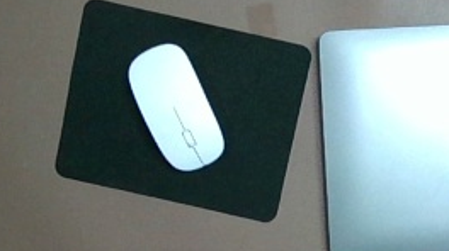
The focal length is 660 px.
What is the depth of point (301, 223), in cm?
60.2
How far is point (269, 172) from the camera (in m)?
0.596
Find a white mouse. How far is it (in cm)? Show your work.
Position in the image: (165, 85)
Edge pixels: (149, 50), (201, 166)
Size in the image = sqrt((201 - 149)^2 + (166 - 50)^2) = 127 px
Physical size ≈ 11.0 cm
Distance from the camera = focal length * physical size / size in the image = 660 * 11.0 / 127 = 57.2 cm
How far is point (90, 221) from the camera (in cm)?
60.3
